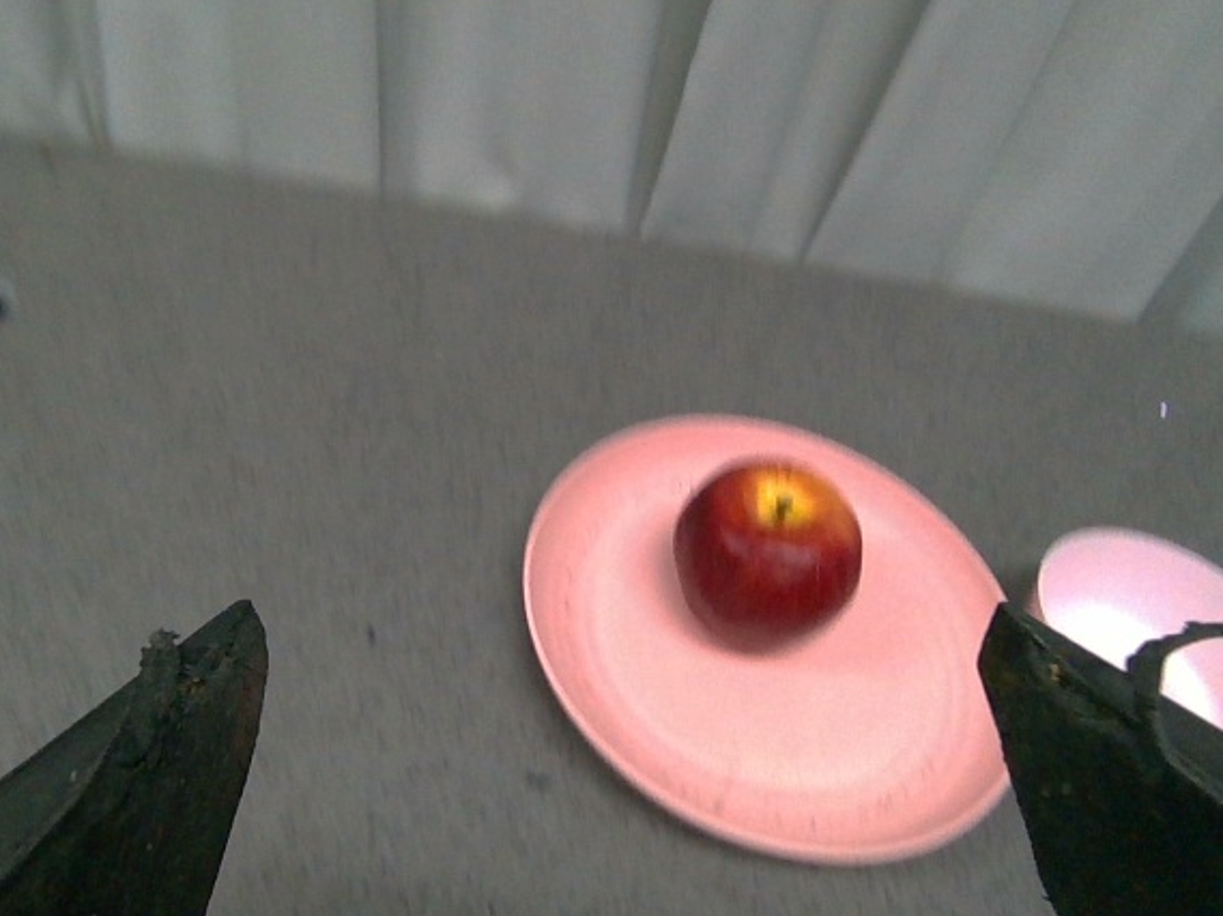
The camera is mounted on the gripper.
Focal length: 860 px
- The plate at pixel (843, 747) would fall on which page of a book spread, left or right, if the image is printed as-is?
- right
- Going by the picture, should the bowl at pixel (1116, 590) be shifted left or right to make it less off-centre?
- left
